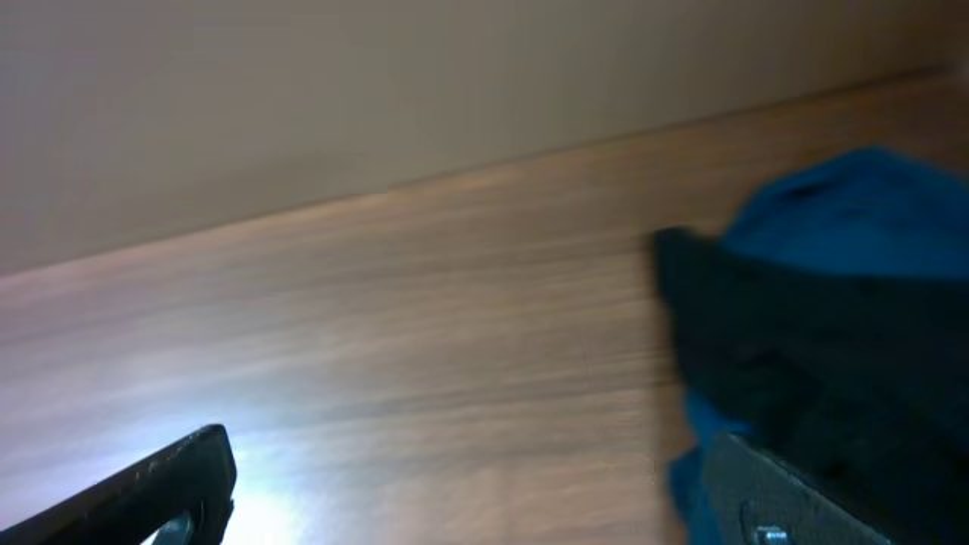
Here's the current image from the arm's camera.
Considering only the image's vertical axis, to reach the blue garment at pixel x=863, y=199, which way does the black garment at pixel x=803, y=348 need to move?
up
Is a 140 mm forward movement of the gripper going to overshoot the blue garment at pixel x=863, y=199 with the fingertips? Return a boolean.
False
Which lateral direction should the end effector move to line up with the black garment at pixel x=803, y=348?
right
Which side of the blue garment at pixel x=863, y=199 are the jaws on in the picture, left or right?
left
